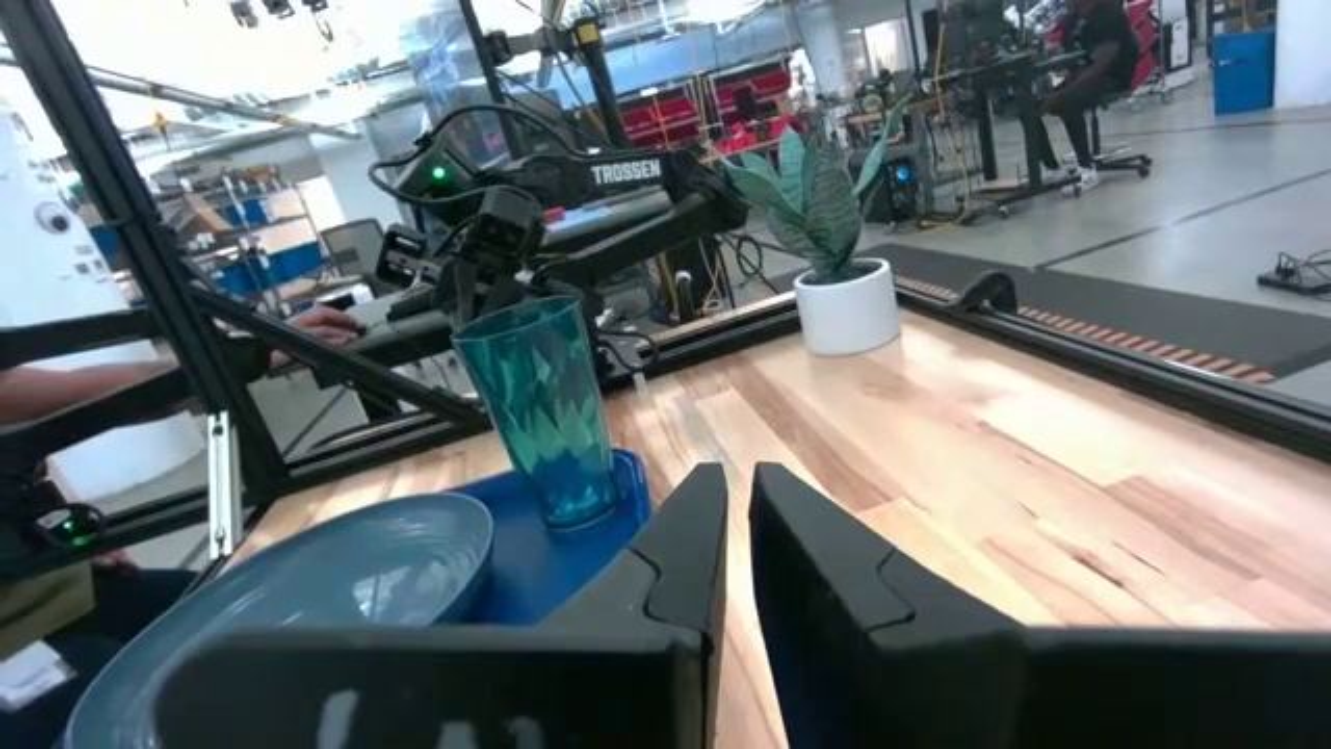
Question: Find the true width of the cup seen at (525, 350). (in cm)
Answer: 7.5

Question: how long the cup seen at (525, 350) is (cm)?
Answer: 16.7

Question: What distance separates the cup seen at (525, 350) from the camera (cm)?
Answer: 43.8

